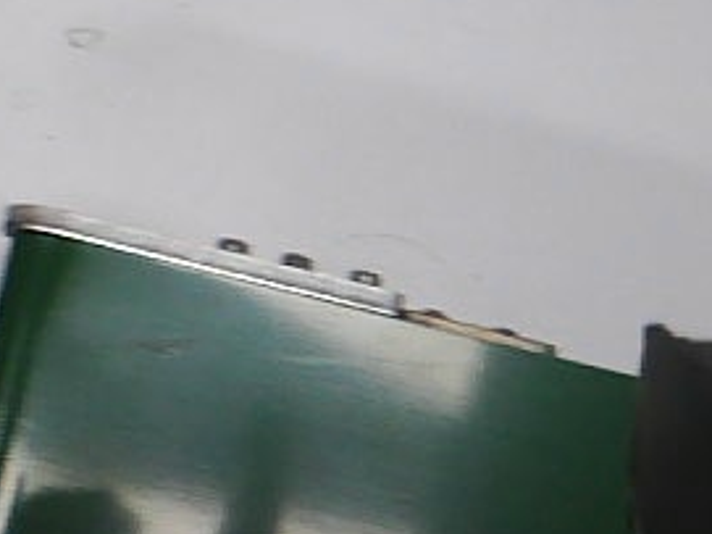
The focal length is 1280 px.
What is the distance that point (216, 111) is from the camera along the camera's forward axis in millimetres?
334

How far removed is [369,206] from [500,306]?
0.139 ft

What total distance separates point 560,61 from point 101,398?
17.2 cm

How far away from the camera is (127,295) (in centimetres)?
25.2

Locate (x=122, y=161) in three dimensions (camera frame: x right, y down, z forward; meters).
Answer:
(-0.060, -0.027, 0.325)

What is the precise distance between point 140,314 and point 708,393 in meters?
0.159

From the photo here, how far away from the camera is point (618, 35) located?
1.188ft

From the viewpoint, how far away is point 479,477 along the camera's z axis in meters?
0.261

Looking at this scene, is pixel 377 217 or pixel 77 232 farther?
pixel 377 217

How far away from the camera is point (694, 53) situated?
14.39 inches

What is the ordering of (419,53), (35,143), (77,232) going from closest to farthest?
(77,232) < (35,143) < (419,53)

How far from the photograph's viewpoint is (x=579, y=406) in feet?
0.876

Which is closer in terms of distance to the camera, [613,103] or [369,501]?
[369,501]

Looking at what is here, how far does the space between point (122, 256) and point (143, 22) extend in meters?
0.103

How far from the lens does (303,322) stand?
258 mm

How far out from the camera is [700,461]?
111mm

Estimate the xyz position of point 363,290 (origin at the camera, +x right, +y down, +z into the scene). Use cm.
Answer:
(0.2, 0.5, 26.1)

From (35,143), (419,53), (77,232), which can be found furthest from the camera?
(419,53)

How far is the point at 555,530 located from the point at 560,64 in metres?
0.144

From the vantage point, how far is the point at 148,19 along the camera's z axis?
335 millimetres

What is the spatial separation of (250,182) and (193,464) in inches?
3.98

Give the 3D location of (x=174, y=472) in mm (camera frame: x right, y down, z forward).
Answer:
(-35, 39, 249)

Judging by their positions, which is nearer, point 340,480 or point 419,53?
point 340,480
